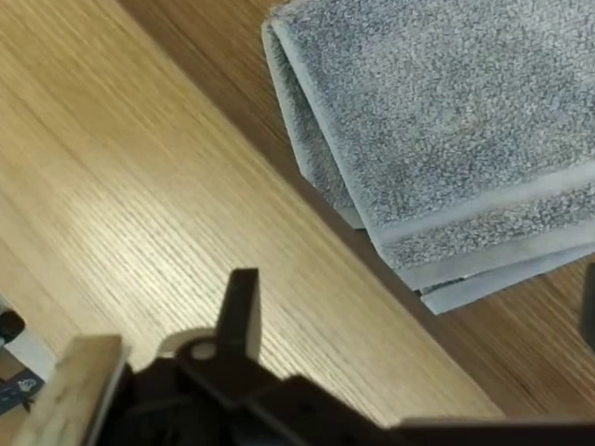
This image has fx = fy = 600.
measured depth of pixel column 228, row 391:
10.5 cm
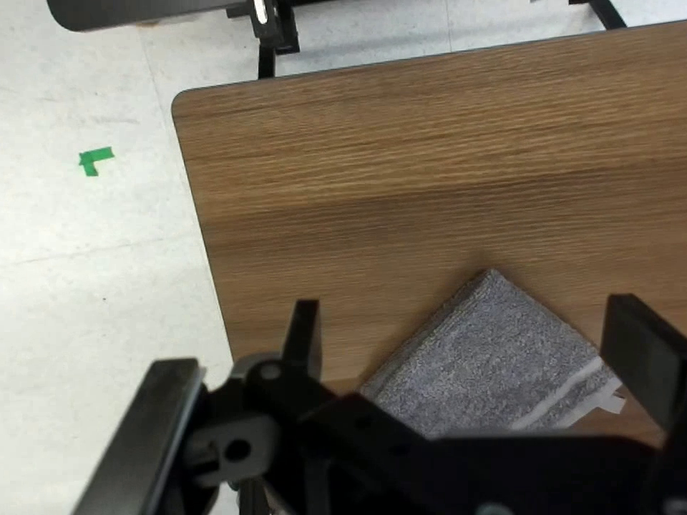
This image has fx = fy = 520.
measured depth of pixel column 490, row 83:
40.2 cm
